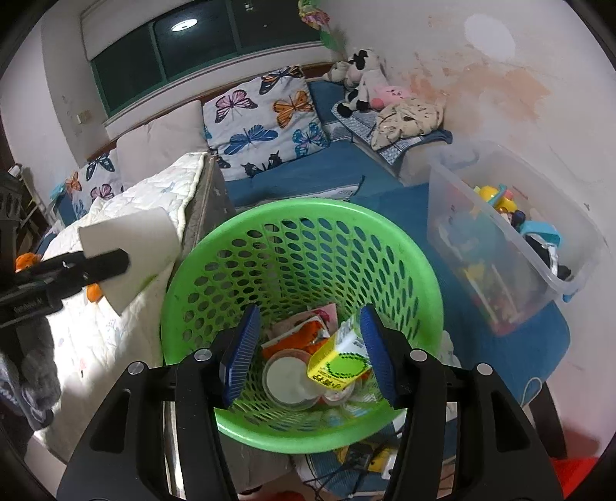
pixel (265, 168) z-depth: 108.9 centimeters
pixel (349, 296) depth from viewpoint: 37.2 centimeters
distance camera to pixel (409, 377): 6.8 centimeters
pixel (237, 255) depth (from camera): 29.7 centimeters
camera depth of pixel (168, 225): 18.1 centimeters
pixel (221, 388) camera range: 6.5 centimeters
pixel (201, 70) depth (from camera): 134.1 centimeters
